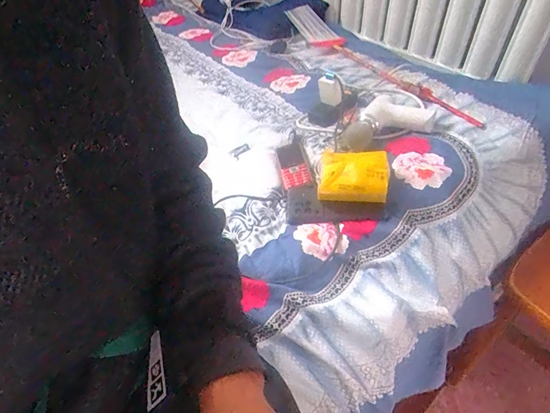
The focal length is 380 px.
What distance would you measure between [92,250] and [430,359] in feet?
1.628

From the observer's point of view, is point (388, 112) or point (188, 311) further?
point (388, 112)

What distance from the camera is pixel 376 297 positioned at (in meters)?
0.545

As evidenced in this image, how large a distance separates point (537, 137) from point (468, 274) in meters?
0.327

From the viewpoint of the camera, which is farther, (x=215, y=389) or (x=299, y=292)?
(x=299, y=292)

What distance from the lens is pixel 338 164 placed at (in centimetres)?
61.9

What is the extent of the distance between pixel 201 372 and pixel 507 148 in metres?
0.650

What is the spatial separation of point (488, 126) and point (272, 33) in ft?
2.181

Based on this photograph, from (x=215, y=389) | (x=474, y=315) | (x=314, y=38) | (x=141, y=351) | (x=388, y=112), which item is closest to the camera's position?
(x=215, y=389)

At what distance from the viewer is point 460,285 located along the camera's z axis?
59.2 centimetres

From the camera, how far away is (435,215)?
0.619 meters

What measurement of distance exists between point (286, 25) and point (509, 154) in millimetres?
710

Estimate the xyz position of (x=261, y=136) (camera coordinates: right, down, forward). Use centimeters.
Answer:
(-3.0, -15.0, 80.8)

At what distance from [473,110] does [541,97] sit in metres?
0.134

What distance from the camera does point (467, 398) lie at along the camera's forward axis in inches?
34.59

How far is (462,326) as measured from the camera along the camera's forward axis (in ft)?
2.065

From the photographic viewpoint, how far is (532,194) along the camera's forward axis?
66.3 cm

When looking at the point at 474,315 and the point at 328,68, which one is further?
the point at 328,68

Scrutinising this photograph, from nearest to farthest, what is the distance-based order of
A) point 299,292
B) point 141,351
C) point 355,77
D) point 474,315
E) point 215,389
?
point 215,389, point 141,351, point 299,292, point 474,315, point 355,77

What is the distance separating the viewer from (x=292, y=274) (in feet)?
1.874

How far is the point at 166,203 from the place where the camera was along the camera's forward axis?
34.2 centimetres

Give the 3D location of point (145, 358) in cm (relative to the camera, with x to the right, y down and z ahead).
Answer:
(-11.1, 13.0, 32.5)

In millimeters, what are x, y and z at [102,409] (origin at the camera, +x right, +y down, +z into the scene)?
(-141, 166, 310)
